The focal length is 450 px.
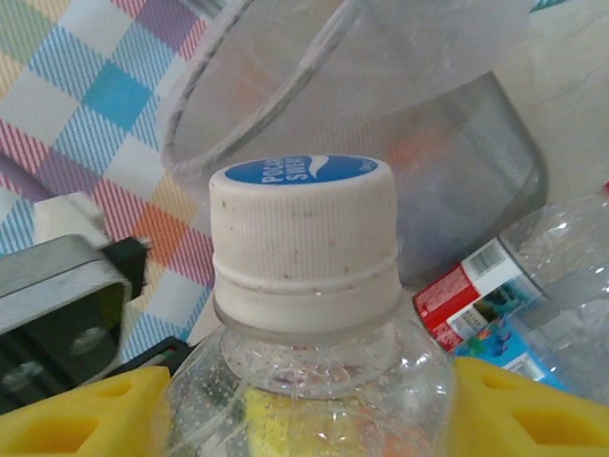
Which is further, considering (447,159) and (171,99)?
(171,99)

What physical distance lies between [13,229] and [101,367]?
0.648 m

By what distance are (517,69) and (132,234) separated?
2.080ft

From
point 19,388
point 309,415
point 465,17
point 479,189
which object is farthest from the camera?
point 479,189

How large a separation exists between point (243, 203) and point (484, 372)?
0.055m

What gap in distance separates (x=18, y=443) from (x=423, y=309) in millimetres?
345

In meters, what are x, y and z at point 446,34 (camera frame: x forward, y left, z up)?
(0.267, -0.085, 0.117)

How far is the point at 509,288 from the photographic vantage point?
34.4 cm

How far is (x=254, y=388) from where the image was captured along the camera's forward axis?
80 millimetres

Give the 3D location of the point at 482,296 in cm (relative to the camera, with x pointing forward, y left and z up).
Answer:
(35.2, -14.0, -5.3)

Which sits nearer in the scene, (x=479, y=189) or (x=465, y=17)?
(x=465, y=17)

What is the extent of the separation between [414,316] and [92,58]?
2.119 feet

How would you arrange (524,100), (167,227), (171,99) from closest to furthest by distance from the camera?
(171,99)
(524,100)
(167,227)

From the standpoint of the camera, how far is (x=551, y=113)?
0.457 metres

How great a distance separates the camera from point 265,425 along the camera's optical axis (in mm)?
76

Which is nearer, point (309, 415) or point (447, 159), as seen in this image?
point (309, 415)

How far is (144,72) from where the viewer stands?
0.764 metres

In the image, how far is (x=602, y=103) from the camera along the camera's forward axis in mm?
421

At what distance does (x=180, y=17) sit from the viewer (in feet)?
2.612

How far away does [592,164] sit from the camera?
400 millimetres

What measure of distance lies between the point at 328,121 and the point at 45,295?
0.199m

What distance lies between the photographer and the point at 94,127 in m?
0.722

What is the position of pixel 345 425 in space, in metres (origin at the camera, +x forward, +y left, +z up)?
(0.077, -0.007, -0.034)
